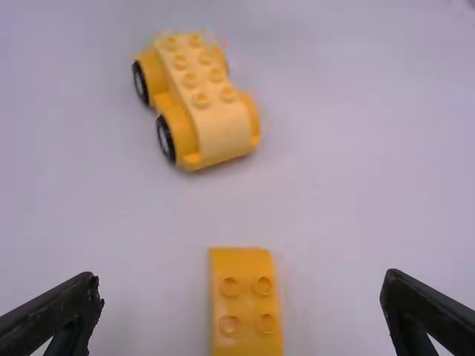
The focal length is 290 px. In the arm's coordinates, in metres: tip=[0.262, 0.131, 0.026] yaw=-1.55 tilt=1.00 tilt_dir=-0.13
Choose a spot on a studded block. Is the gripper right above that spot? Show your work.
Studded block: at (246, 303)
Going straight down, the gripper lands at: (220, 305)
Offset right in the image ≈ 0.012 m
Offset up in the image ≈ 0.001 m
Image right, in the arm's axes = (cos(yaw), sin(yaw)) = (cos(-1.55), sin(-1.55)) = (0.021, -1.000)
Image up, in the arm's axes = (-sin(yaw), cos(yaw)) = (1.000, 0.021)
Move = offset right × image right + offset up × image up = 0.012 × (0.021, -1.000) + 0.001 × (1.000, 0.021) = (0.001, -0.012) m
New position = tip + move = (0.262, 0.131) + (0.001, -0.012) = (0.263, 0.119) m
Length of the move = √(0.001² + (-0.012)²) = 0.012 m
Lined up (within 0.02 m)? 0.012 < 0.02, so yes
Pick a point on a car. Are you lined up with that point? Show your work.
Car: at (197, 100)
Going straight down, the gripper lands at: (220, 305)
Offset right in the image ≈ -0.019 m
Offset up in the image ≈ 0.100 m
Image right, in the arm's axes = (cos(yaw), sin(yaw)) = (cos(-1.55), sin(-1.55)) = (0.021, -1.000)
Image up, in the arm's axes = (-sin(yaw), cos(yaw)) = (1.000, 0.021)
Move = offset right × image right + offset up × image up = -0.019 × (0.021, -1.000) + 0.100 × (1.000, 0.021) = (0.100, 0.021) m
New position = tip + move = (0.262, 0.131) + (0.100, 0.021) = (0.362, 0.152) m
Length of the move = √(0.100² + 0.021²) = 0.102 m
Lined up (within 0.02 m)? 0.102 ≥ 0.02, so no
